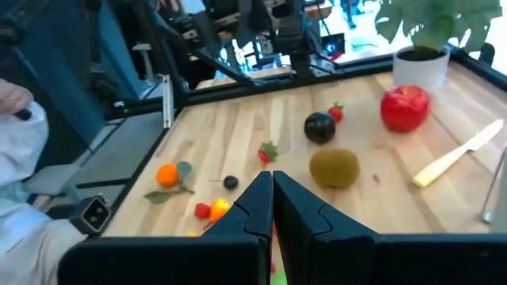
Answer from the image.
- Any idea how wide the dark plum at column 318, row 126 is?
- 2.2 inches
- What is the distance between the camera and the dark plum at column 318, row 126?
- 18.4 inches
